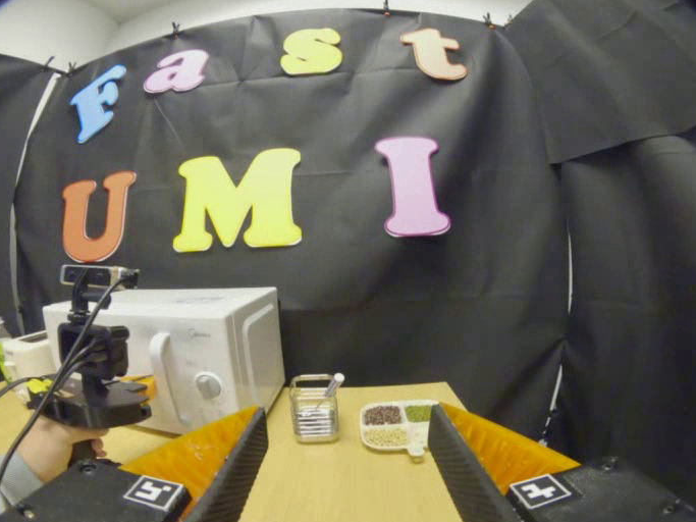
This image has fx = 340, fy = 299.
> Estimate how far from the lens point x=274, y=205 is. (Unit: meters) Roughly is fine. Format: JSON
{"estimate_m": 0.82}
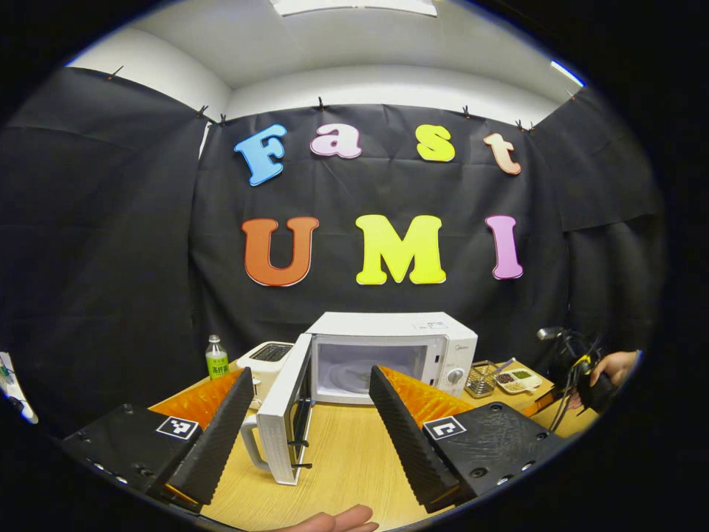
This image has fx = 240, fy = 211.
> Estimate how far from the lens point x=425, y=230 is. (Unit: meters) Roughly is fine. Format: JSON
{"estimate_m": 0.86}
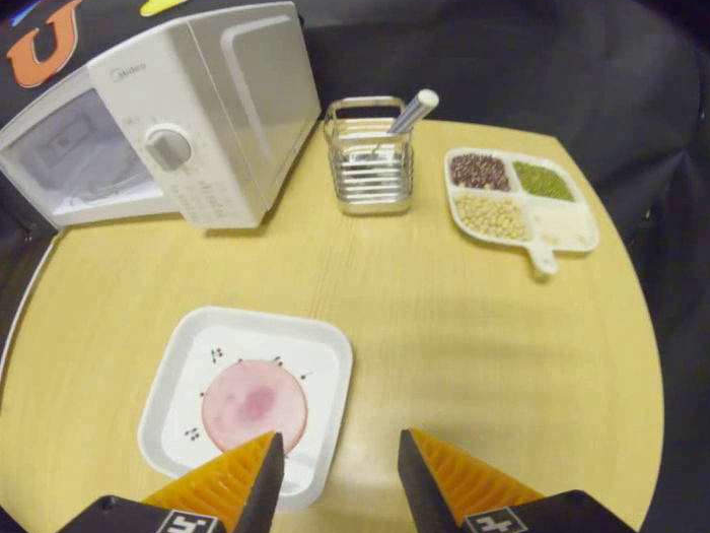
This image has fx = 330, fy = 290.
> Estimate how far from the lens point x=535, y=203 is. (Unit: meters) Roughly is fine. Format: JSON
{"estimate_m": 0.31}
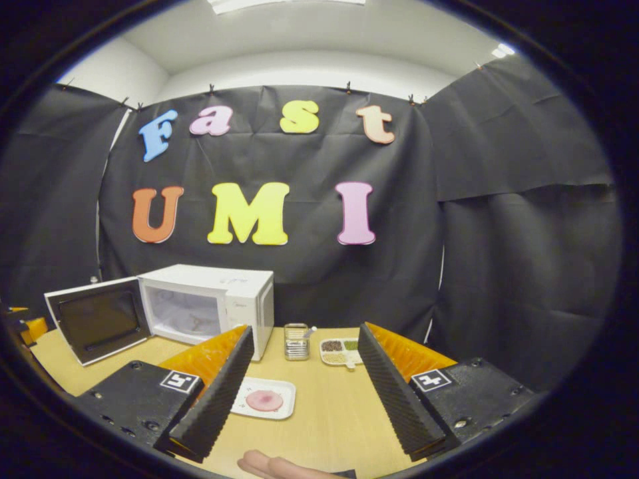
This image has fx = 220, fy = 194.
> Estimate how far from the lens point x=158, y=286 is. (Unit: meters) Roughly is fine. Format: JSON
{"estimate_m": 0.49}
